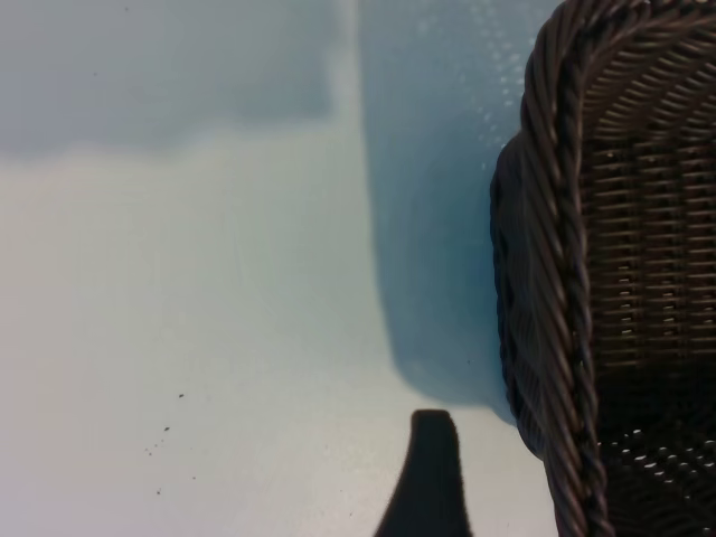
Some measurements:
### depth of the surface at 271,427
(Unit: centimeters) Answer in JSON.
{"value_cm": 31.7}

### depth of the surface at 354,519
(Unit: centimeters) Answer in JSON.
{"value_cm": 32.7}

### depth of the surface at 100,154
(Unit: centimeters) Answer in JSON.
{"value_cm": 29.6}

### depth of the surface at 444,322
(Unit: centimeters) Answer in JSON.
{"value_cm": 33.1}

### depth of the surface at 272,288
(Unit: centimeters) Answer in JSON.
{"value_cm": 31.3}

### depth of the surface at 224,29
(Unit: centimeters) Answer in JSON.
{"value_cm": 30.3}

